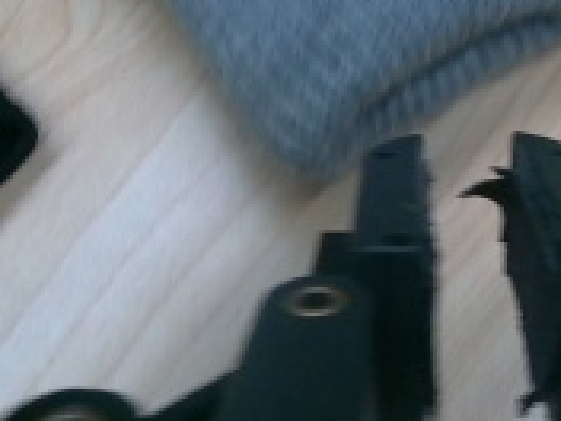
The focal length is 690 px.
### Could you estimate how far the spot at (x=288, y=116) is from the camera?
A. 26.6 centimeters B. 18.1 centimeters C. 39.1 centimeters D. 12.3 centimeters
D

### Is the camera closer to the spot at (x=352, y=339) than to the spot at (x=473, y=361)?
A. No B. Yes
B

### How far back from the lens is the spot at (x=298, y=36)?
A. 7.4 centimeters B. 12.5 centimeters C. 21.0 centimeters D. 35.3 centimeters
B

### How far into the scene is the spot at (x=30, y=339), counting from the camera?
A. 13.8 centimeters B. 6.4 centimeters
A

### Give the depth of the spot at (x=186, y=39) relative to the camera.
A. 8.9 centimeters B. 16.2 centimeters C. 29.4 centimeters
B

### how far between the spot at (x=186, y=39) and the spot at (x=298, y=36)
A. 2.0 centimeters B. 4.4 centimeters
B

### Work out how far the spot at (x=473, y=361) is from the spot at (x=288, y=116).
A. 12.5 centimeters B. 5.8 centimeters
B

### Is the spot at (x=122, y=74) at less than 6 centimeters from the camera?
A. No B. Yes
A

